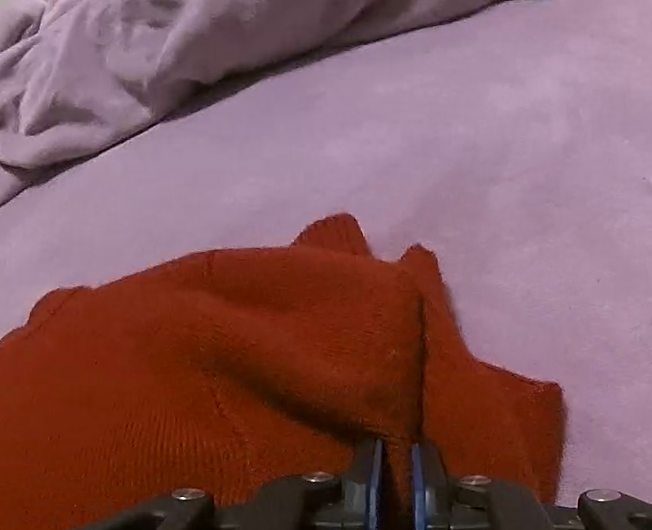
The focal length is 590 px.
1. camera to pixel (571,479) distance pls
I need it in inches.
5.7 inches
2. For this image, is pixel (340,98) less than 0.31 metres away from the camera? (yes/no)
no
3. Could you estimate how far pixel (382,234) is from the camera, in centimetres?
26.0 centimetres
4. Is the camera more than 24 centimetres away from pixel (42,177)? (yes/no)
yes
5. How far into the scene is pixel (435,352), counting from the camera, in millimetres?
154 millimetres
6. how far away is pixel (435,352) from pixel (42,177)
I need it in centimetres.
51.0 centimetres
